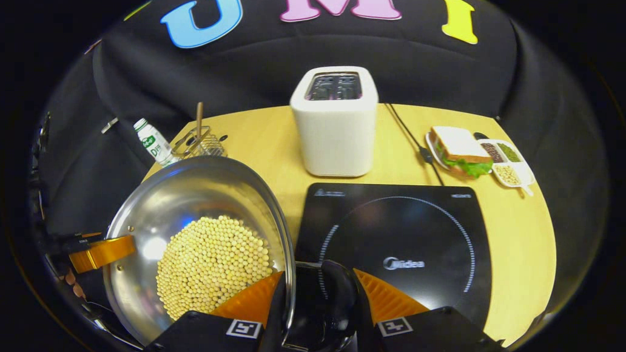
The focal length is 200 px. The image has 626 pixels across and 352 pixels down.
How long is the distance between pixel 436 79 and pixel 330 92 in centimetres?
53.8

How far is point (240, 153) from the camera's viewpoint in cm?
47.6

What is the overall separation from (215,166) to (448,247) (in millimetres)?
299

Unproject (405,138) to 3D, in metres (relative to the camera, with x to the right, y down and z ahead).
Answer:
(0.216, -0.102, 0.419)

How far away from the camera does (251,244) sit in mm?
182

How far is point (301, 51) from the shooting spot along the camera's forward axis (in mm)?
512

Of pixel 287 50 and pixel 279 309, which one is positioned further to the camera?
pixel 287 50

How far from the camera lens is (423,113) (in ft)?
1.577

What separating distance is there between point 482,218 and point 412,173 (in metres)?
0.172

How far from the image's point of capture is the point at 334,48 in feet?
1.624

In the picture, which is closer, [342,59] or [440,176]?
[440,176]

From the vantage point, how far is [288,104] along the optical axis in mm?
690

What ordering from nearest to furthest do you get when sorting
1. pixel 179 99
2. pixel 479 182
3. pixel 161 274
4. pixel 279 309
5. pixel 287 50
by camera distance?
pixel 279 309
pixel 161 274
pixel 479 182
pixel 287 50
pixel 179 99

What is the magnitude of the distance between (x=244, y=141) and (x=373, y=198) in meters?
0.391

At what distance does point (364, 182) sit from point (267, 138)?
0.285 metres

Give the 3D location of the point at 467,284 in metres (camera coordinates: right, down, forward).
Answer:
(0.194, 0.149, 0.148)

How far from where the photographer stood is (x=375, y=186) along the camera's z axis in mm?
283

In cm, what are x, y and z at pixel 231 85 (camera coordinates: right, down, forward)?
(-30.2, -38.7, 61.4)

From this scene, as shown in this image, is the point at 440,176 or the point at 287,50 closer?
the point at 440,176

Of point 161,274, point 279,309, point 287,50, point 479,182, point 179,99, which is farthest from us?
point 179,99

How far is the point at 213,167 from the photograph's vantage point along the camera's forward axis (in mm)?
186

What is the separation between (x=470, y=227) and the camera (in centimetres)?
20.3

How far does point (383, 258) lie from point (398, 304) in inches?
5.67
